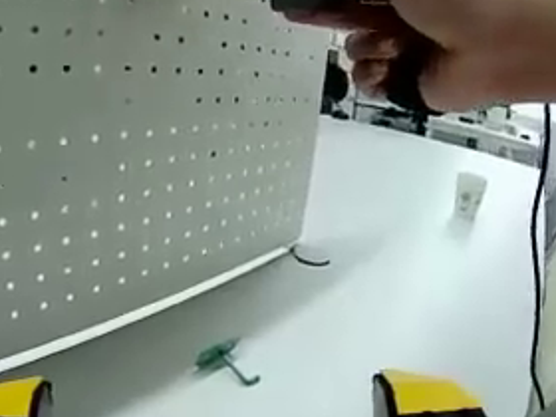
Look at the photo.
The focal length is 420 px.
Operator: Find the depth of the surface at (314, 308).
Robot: 45.0 centimetres
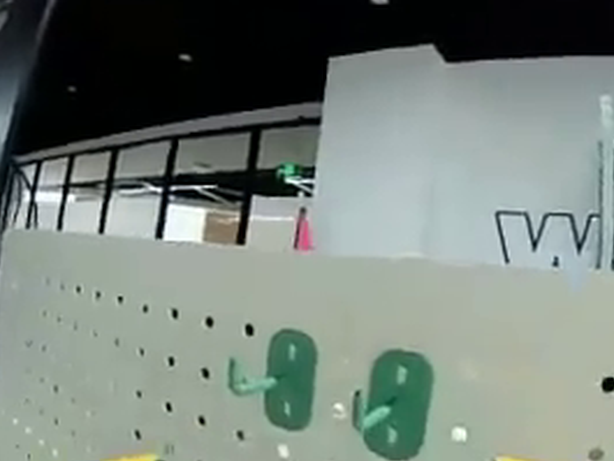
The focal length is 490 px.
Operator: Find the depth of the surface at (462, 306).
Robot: 17.3 centimetres
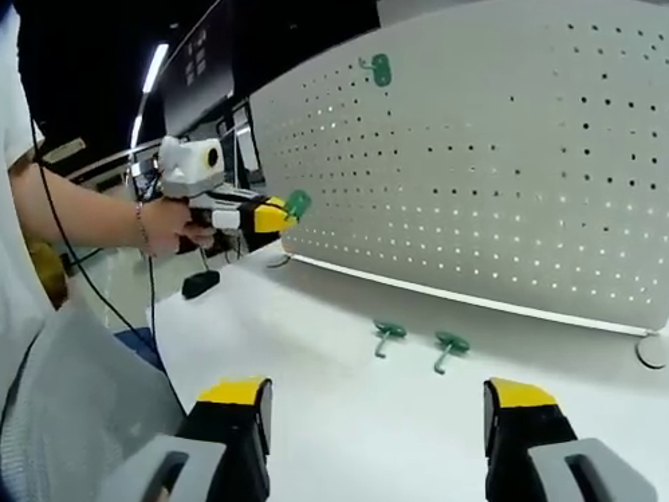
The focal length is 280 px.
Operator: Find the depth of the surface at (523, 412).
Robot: 6.2 centimetres
